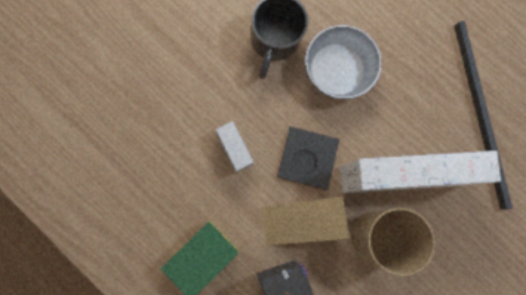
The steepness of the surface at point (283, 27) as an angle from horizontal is 1 degree.
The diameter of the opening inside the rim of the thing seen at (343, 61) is 9.7 centimeters.
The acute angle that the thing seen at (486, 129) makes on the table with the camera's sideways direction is 79 degrees.
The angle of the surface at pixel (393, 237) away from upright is 90 degrees.
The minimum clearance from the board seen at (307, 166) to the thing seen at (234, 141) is 3.7 centimeters.
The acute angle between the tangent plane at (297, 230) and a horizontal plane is 36 degrees.
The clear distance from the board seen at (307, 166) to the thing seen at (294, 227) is 1.1 centimeters.
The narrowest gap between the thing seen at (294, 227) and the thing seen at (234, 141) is 5.6 centimeters.
